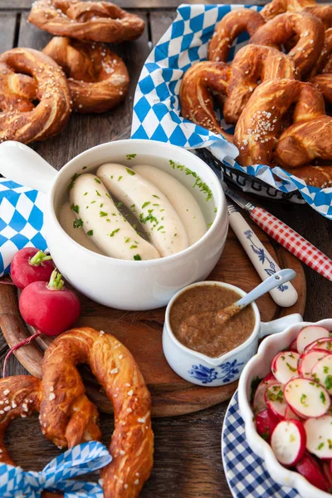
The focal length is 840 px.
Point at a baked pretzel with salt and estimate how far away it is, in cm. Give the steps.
Location: (230, 85)
Edge pixels: (181, 111), (284, 54)
Size in the image = sqrt((284 - 181)^2 + (111 - 54)^2) = 118 px
Actual size ≈ 13.2 cm
Depth = focal length * actual size / size in the image = 840 * 13.2 / 118 = 94.0 cm
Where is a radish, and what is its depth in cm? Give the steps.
Location: (289, 441)
Edge pixels: (287, 466), (290, 420)
Size in the image = sqrt((290 - 287)^2 + (466 - 420)^2) = 46 px
Actual size ≈ 3.4 cm
Depth = focal length * actual size / size in the image = 840 * 3.4 / 46 = 62.1 cm
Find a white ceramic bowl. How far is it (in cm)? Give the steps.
Location: (224, 362)
Edge pixels: (169, 363), (300, 319)
Size in the image = sqrt((300 - 169)^2 + (363 - 319)^2) = 138 px
Actual size ≈ 11.6 cm
Depth = focal length * actual size / size in the image = 840 * 11.6 / 138 = 70.6 cm
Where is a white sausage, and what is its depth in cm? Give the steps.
Location: (146, 207)
Edge pixels: (107, 163), (183, 248)
Size in the image = sqrt((183 - 107)^2 + (248 - 163)^2) = 114 px
Actual size ≈ 10.5 cm
Depth = focal length * actual size / size in the image = 840 * 10.5 / 114 = 77.4 cm
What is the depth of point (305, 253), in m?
0.823
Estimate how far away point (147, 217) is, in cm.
76.9
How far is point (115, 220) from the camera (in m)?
0.758
